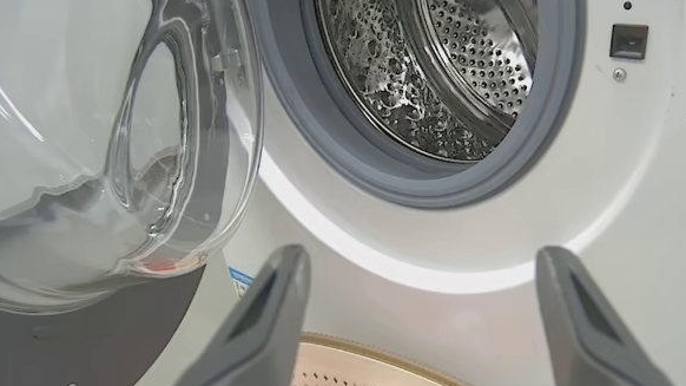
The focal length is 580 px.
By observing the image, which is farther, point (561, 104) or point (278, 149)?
point (278, 149)

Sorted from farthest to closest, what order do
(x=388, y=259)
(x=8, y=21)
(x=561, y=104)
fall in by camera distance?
(x=388, y=259)
(x=561, y=104)
(x=8, y=21)

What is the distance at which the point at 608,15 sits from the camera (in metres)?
0.343

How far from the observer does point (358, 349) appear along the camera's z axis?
0.553 m

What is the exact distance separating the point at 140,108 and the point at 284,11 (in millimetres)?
231

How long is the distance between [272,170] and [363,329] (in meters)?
0.185

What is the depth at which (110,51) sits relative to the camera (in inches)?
13.38

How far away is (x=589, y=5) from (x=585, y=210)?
0.134 m

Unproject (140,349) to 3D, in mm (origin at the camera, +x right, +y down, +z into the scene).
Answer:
(-140, 109, 405)

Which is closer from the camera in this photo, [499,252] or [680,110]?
[680,110]

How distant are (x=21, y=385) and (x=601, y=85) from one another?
0.380m

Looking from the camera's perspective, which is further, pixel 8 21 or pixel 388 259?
pixel 388 259

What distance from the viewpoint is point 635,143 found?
35.1cm

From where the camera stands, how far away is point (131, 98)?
0.349 metres

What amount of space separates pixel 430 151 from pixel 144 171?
25.8cm

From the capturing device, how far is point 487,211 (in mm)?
452

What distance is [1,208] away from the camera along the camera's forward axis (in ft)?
0.959

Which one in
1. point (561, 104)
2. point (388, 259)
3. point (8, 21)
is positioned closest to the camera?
point (8, 21)

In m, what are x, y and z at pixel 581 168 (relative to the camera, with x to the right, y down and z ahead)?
(0.163, -0.017, 0.385)

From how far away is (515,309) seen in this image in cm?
44.5

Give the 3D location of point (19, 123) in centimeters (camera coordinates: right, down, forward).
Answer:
(-15.4, -3.2, 29.6)

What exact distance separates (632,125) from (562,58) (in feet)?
0.201

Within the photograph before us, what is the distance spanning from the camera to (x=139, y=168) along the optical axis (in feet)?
1.148
